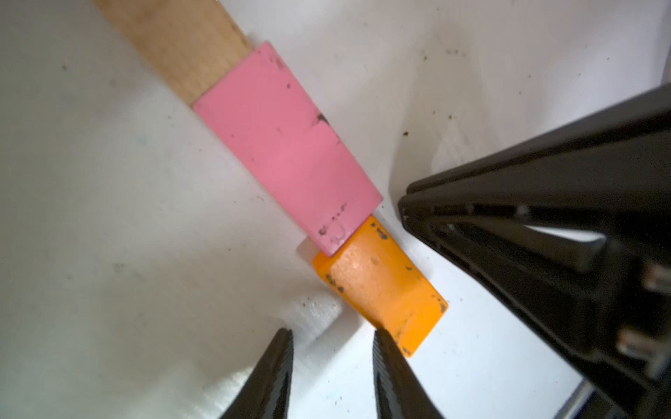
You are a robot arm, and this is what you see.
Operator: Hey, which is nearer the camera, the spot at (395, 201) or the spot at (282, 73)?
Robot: the spot at (282, 73)
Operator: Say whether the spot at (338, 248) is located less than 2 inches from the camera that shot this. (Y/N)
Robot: N
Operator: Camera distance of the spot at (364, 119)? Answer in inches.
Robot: 3.4 inches
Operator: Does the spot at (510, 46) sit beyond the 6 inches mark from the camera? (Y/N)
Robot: N
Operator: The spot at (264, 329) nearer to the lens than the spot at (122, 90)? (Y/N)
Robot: N
